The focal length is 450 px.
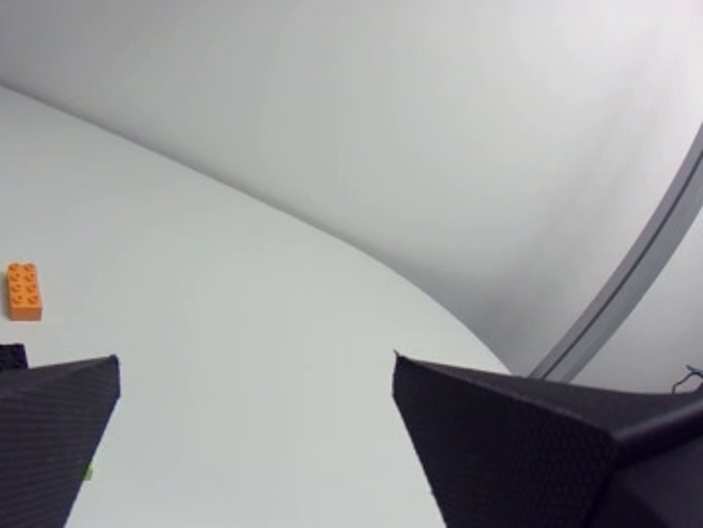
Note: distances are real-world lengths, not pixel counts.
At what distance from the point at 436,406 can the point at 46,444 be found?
0.267 ft

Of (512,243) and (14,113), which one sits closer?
(14,113)

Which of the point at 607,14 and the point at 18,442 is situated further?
the point at 607,14

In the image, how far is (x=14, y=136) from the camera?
0.559m

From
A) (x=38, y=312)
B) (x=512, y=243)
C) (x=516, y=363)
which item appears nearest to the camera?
(x=38, y=312)

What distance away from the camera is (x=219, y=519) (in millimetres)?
300

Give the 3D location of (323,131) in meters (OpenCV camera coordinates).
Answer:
(-0.044, -0.234, 0.768)

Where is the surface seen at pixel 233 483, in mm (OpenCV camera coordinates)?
(-91, 185, 334)

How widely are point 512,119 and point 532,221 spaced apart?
0.686ft

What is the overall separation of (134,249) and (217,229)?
0.526 ft

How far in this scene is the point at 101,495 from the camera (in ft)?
0.847

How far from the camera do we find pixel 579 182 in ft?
2.649

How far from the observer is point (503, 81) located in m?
0.720

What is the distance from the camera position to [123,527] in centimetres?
24.9

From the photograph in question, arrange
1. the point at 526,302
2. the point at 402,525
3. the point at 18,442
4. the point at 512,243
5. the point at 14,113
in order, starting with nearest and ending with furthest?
the point at 18,442
the point at 402,525
the point at 14,113
the point at 512,243
the point at 526,302

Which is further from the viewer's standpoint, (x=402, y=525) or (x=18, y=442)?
(x=402, y=525)

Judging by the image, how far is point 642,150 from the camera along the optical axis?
0.768 m

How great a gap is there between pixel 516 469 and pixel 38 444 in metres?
0.085

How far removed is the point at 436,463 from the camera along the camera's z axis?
0.311 feet

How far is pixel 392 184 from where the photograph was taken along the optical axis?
81.6 cm

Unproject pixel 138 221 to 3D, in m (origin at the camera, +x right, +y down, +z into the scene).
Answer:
(-0.289, -0.058, 0.563)

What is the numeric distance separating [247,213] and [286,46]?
29.8 cm

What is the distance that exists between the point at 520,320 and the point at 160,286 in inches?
30.66
